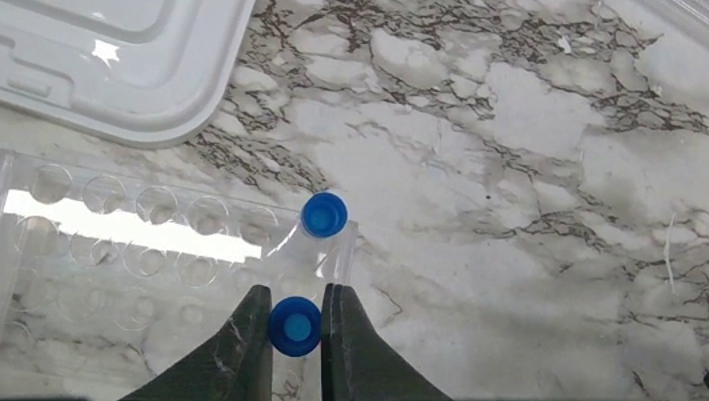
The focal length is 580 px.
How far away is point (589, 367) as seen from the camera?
26.8 cm

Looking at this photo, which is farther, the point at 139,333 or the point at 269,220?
the point at 269,220

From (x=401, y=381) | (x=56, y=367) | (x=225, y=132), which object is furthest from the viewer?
(x=225, y=132)

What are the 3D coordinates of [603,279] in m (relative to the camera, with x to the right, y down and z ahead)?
(0.118, 0.038, 0.278)

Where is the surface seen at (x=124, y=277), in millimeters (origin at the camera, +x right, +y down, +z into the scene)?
(-95, 32, 231)

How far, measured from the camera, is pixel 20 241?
0.225m

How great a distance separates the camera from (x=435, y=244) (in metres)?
0.263

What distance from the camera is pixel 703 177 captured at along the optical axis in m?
0.300

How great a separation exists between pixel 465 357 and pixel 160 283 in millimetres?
137

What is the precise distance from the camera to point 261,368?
0.099 meters

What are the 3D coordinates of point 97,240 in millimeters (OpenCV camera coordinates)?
(-106, 16, 232)

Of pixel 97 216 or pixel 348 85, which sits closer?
pixel 97 216

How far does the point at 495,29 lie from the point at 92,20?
18.5 centimetres

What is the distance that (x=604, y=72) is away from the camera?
0.299 m

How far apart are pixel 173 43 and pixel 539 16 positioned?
0.588 ft

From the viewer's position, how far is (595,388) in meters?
0.267

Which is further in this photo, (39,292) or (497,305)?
(497,305)

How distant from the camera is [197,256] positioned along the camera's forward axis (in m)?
0.239

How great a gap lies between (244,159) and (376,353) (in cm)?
16.9

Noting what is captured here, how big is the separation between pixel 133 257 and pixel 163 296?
0.020 m

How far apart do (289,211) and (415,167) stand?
62 mm

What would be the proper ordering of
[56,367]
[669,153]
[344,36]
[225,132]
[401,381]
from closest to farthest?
[401,381], [56,367], [225,132], [344,36], [669,153]

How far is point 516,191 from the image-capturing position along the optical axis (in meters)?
0.277
